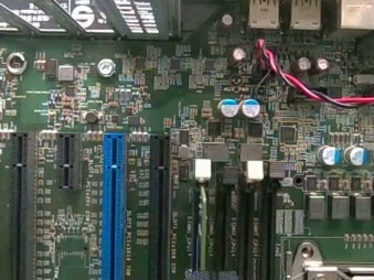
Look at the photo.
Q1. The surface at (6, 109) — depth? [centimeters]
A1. 20.1 centimeters.

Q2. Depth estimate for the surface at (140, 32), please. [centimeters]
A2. 18.7 centimeters.

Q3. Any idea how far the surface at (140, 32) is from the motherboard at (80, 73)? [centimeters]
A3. 3.6 centimeters.

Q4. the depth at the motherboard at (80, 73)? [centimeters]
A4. 20.1 centimeters.

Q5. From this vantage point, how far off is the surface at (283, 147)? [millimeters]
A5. 202 millimeters.

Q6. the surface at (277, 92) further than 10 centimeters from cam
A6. Yes.

